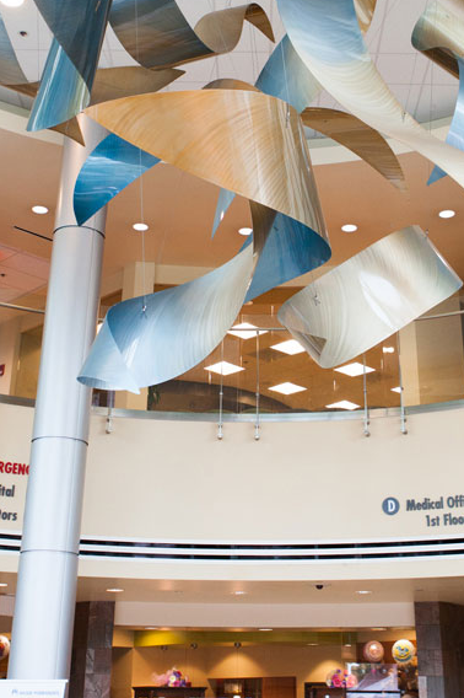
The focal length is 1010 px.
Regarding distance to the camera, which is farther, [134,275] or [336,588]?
[134,275]

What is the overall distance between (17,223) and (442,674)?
8975mm

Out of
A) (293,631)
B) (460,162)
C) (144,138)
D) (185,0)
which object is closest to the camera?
(144,138)

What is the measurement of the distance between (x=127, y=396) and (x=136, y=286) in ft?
13.7

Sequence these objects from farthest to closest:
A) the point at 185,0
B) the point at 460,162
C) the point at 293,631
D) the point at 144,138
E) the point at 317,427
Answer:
the point at 293,631 → the point at 317,427 → the point at 185,0 → the point at 460,162 → the point at 144,138

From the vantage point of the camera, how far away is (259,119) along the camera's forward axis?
4952mm

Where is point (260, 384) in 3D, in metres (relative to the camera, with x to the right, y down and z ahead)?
(0.37, 0.42, 12.96)

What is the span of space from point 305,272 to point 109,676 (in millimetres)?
10044

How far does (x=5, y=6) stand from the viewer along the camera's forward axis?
10.7 m

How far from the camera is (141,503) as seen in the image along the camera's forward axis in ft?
40.9

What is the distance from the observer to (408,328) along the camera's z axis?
41.1 ft

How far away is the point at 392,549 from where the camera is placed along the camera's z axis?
39.3 feet

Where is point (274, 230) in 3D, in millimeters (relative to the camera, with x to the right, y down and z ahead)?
(245, -686, 5810)

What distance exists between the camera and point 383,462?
12325 millimetres

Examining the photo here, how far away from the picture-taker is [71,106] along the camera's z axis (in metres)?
5.88

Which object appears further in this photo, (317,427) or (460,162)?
(317,427)

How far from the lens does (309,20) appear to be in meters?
5.03

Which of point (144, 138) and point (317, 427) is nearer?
point (144, 138)

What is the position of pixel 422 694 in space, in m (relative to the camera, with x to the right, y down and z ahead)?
(2.52, 4.49, 13.89)

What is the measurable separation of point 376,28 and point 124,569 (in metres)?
6.83

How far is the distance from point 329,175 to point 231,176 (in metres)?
9.22

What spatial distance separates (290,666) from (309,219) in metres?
11.1

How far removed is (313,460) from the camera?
41.2 feet
